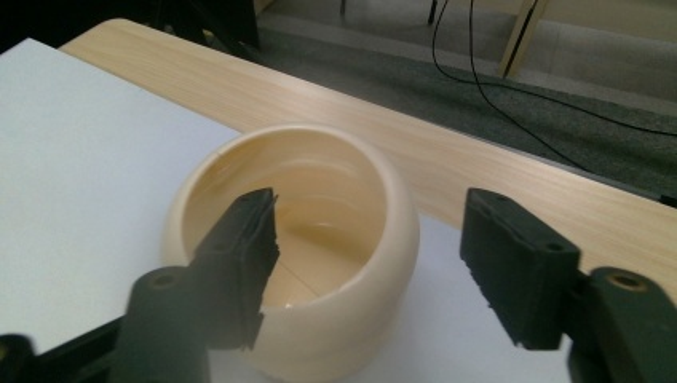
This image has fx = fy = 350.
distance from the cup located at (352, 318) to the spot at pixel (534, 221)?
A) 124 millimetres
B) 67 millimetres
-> B
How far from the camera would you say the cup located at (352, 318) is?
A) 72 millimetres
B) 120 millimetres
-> B
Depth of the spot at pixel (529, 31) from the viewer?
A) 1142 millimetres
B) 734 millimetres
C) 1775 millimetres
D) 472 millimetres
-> A
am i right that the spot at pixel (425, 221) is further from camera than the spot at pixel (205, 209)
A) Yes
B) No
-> A
